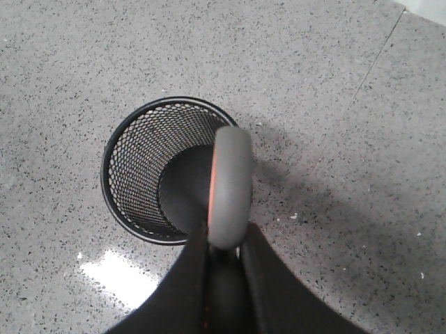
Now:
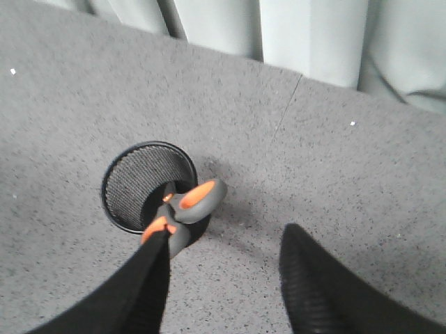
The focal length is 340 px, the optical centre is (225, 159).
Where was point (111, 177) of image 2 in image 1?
[119, 138]
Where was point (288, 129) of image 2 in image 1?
[376, 87]
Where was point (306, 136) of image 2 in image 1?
[402, 102]
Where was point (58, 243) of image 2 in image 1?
[48, 207]
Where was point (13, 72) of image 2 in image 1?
out of view
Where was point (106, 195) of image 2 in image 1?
[109, 166]
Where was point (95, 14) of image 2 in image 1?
out of view
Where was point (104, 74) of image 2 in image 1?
out of view
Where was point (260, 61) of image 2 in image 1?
out of view
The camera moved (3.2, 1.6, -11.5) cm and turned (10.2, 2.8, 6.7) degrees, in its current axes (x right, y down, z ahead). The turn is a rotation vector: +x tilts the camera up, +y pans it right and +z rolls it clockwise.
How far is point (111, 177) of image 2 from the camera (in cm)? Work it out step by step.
Same point in image 1: (119, 138)
Lens distortion: small
With the camera's turn undone = (119, 138) rotated by (-10.2, -2.8, -6.7) degrees = (101, 213)
Parallax in y = 213 − 177 = 36 px
Pixels from centre = 213 − 159 = 54 px
Depth = (focal length × move down − pixels from centre × move ahead) ÷ parallax = (340 × 1.6 − 54 × (-11.5)) ÷ 36 = (544 − (-621)) ÷ 36 = 1165 ÷ 36 = 32.4 cm
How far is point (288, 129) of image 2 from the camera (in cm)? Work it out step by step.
Same point in image 1: (376, 87)
Lens distortion: small
With the camera's turn undone = (376, 87) rotated by (-10.2, -2.8, -6.7) degrees = (348, 134)
Parallax in x = 348 − 288 = 60 px
Pixels from centre = 348 − 225 = 123 px
Depth = (focal length × move right − pixels from centre × move ahead) ÷ parallax = (340 × 3.2 − 123 × (-11.5)) ÷ 60 = (1088 − (-1414.5)) ÷ 60 = 2502.5 ÷ 60 = 41.7 cm
